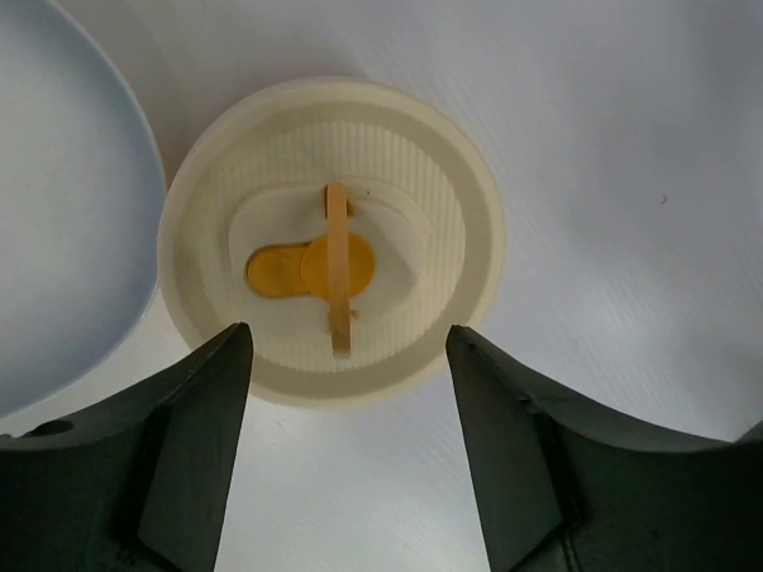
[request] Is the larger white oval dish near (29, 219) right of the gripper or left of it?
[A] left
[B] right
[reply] A
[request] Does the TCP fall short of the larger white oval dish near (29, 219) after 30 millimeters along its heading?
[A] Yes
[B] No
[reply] A
